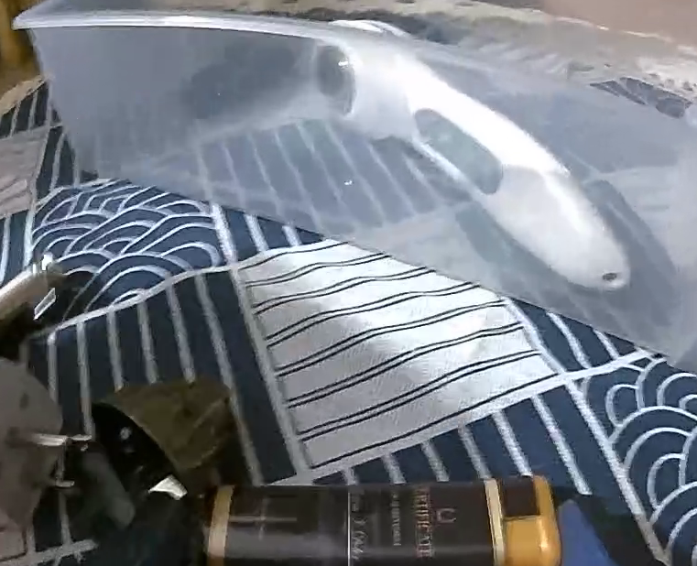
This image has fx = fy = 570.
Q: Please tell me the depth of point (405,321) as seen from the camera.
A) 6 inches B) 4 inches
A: A
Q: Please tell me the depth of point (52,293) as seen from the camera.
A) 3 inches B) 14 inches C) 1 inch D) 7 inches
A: D
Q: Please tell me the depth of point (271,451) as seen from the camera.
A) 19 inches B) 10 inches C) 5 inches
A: C
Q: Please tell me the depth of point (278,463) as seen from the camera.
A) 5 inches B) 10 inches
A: A
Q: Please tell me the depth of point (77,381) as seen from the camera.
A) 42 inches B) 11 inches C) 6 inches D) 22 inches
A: C
